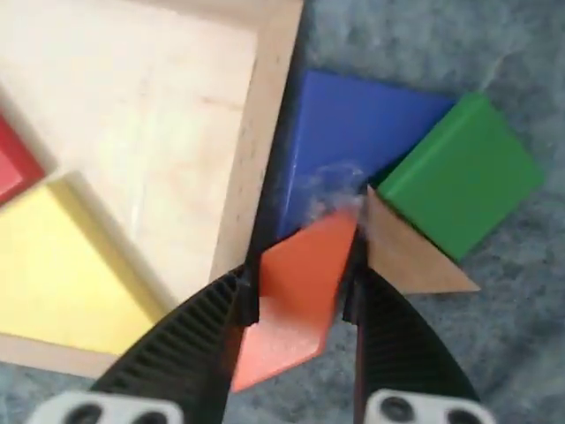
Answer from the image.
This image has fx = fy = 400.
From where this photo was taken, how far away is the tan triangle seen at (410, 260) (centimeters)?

~11.9 centimeters.

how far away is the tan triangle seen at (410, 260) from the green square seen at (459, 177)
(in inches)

~1.1 inches.

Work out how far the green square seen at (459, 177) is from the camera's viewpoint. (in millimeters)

~109 millimeters.

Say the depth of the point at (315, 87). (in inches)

~4.2 inches.

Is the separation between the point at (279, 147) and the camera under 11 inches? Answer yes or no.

Yes.

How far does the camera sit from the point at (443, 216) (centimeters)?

~11.3 centimeters.

